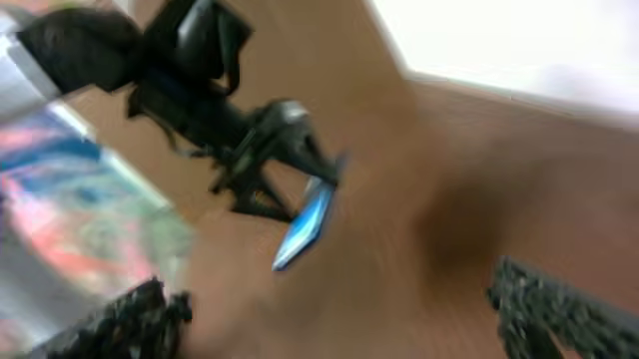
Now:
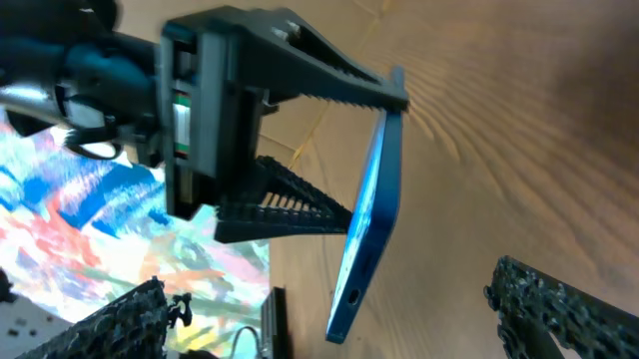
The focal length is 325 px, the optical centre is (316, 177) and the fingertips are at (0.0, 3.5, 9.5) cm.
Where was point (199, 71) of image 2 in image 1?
[263, 148]
